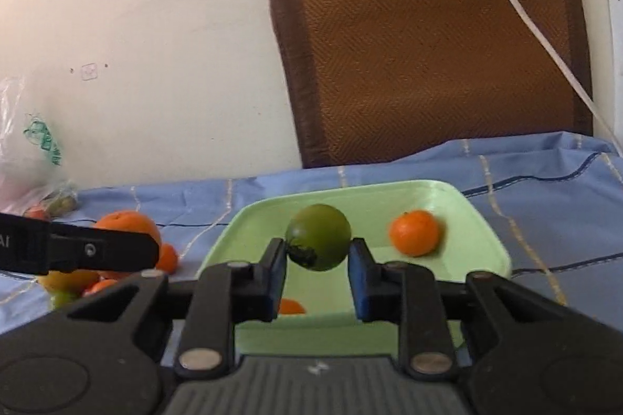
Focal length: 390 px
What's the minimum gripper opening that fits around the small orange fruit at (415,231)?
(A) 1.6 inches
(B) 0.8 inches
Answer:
A
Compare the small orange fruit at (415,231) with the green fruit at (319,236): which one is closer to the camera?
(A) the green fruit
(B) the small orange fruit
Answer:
A
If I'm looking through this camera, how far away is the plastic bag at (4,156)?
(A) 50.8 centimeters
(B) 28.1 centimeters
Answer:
A
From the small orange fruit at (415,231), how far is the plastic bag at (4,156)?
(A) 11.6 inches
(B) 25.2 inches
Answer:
B
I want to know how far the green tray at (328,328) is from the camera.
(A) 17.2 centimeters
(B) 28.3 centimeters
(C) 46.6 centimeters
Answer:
A
